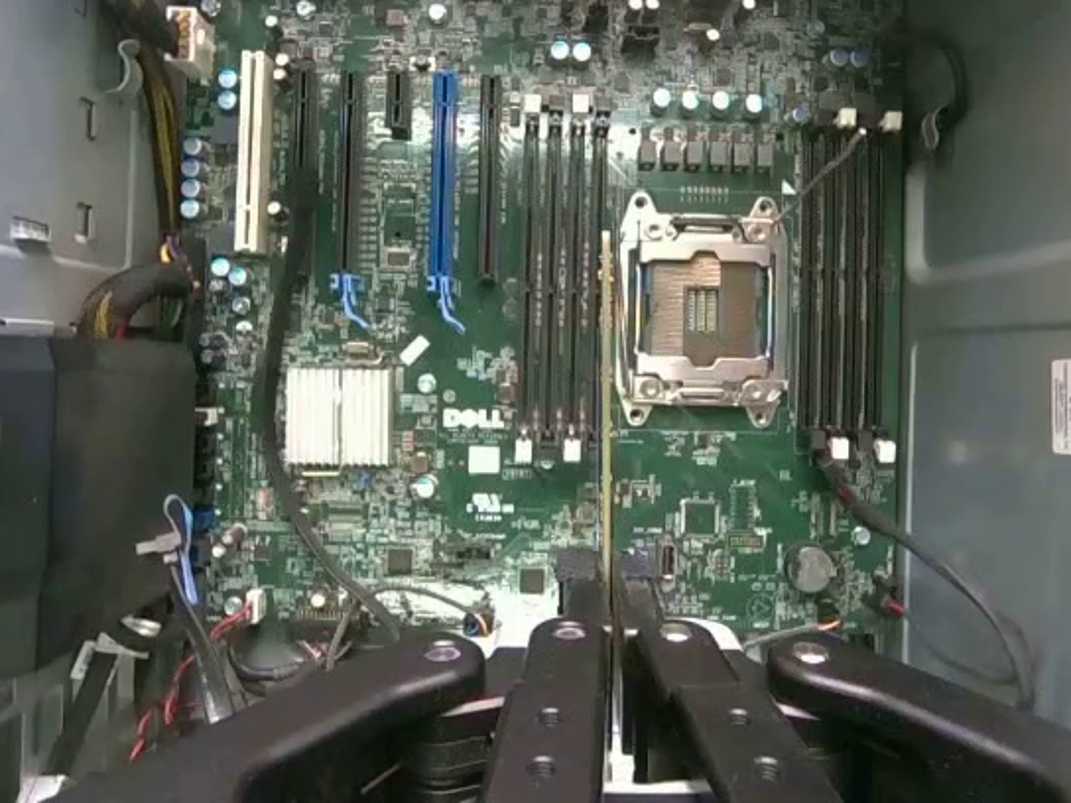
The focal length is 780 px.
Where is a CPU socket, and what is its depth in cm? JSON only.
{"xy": [703, 296], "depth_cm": 34.9}
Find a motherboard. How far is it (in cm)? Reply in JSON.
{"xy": [514, 369], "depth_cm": 34.8}
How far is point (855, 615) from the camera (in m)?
0.351
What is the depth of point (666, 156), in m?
0.345
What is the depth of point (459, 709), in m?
0.096
